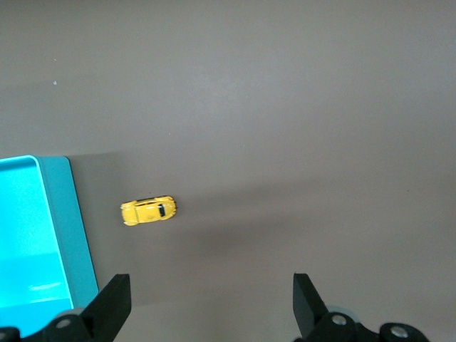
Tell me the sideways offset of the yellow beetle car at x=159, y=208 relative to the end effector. That's 0.127 m to the left.
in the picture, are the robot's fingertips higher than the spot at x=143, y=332 Yes.
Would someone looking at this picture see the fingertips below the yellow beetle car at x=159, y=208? Yes.
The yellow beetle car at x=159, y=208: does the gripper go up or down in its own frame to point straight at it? The gripper should go down.
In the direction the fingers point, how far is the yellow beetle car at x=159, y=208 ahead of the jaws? It's 0.365 m.
